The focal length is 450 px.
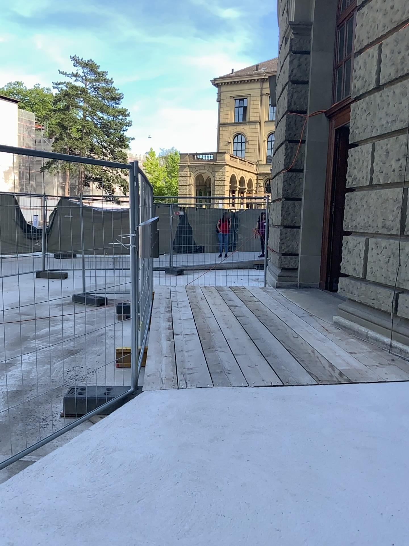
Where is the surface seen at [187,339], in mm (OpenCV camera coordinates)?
(-173, 770, 4848)

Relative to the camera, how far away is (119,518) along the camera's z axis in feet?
6.95

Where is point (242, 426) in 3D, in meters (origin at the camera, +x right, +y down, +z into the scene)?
(0.25, 1.03, 2.93)

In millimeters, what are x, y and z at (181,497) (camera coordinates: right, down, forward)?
(-113, 1146, 2262)

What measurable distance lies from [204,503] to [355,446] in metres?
1.04

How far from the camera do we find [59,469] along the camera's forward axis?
98.5 inches

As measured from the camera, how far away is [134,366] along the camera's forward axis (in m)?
3.59

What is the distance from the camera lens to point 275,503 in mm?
2217

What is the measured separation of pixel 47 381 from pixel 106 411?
1.11 metres

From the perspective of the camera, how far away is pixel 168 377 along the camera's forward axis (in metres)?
3.82

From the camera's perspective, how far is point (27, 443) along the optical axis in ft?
10.6

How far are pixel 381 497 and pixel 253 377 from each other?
5.30 ft

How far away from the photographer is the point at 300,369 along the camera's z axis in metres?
3.98

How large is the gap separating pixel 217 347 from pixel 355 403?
1607mm

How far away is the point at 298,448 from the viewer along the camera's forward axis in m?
2.69

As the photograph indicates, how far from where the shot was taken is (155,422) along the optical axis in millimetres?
2982
